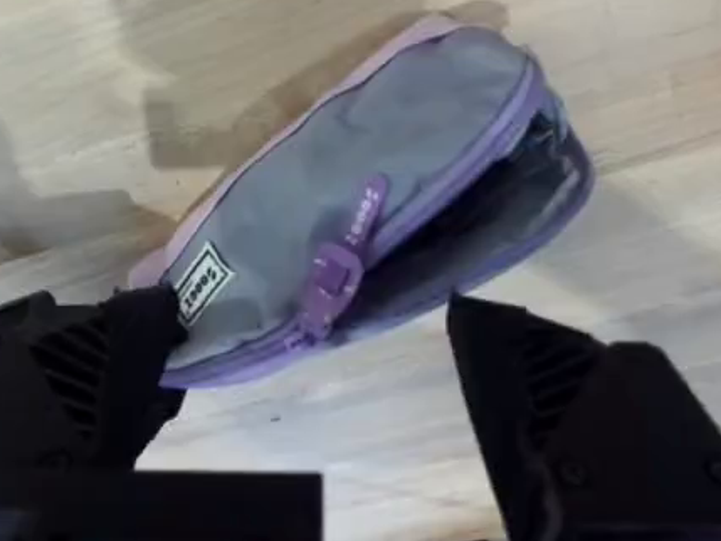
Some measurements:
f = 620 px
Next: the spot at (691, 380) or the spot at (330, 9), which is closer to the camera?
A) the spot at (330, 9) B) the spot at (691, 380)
A
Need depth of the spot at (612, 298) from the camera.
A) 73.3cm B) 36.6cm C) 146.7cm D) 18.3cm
B
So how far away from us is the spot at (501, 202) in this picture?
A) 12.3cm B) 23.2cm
B
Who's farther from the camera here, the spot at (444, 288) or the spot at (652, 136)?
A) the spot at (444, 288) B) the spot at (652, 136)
B
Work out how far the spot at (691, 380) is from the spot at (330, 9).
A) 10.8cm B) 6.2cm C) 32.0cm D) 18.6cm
C
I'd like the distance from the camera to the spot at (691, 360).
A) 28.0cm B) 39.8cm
B
